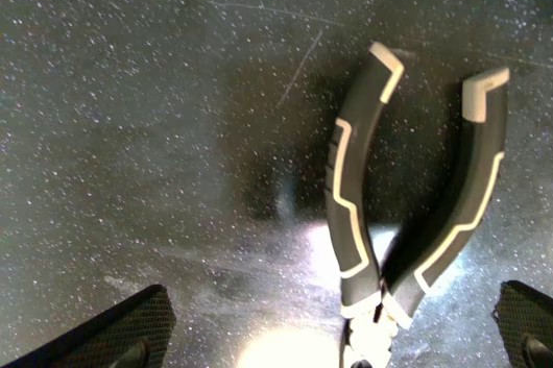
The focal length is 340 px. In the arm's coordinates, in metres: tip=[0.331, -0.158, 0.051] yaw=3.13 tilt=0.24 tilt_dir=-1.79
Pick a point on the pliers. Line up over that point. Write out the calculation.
Pliers: at (383, 294)
Going straight down, the gripper lands at: (328, 247)
Error right in the image ~ 0.020 m
Error up in the image ~ -0.013 m
Image right, in the arm's axes = (cos(yaw), sin(yaw)) = (cos(3.13), sin(3.13)) = (-1.000, 0.012)
Image up, in the arm's axes = (-sin(yaw), cos(yaw)) = (-0.012, -1.000)
Move = error right * image right + error up * image up = 0.020 * (-1.000, 0.012) + (-0.013) * (-0.012, -1.000) = (-0.020, 0.013) m
New position = tip + move = (0.331, -0.158) + (-0.020, 0.013) = (0.311, -0.145) m
Distance to move = sqrt((-0.020)**2 + 0.013**2) = 0.024 m
Already lined up (within 0.02 m)? 0.024 >= 0.02, so no
